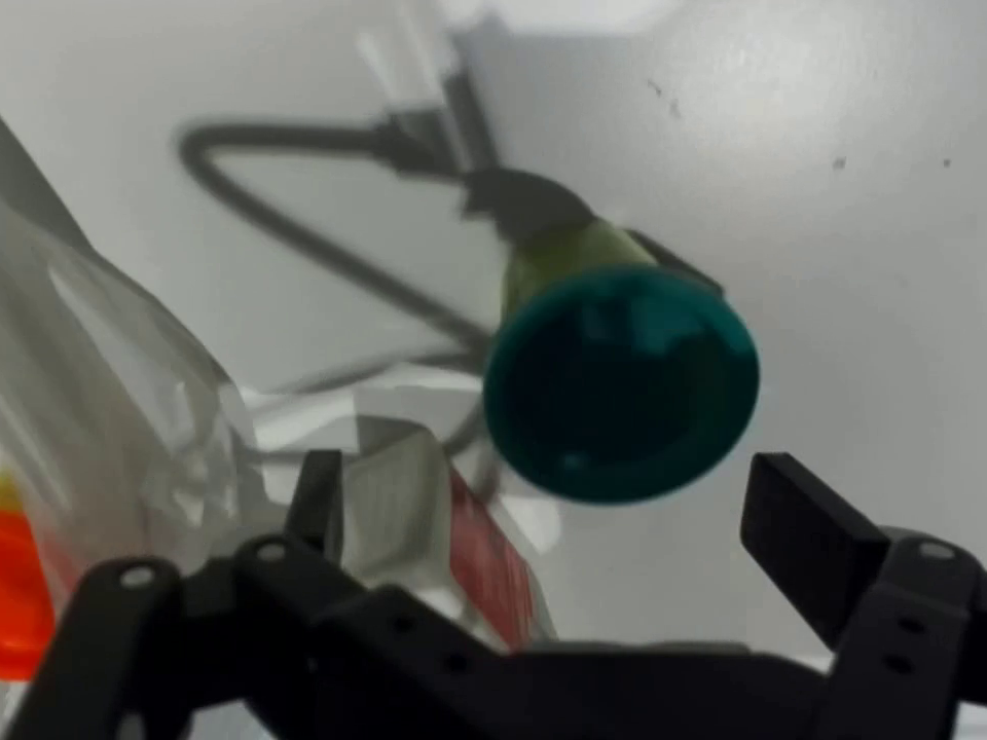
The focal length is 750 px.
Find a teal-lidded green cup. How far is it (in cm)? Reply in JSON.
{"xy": [622, 376], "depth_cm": 14.1}
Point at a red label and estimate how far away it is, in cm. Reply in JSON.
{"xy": [489, 568], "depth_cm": 19.8}
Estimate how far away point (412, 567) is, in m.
0.17
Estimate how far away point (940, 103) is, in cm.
16.3
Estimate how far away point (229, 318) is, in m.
0.20
